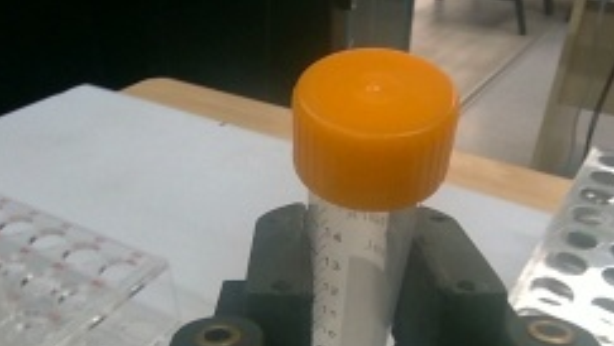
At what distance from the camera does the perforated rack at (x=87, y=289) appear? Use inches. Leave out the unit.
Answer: 9
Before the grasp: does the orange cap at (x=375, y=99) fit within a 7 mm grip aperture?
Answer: no
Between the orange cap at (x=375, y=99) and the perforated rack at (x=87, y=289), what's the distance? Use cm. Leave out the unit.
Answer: 21
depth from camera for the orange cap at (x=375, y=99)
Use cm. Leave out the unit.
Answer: 6
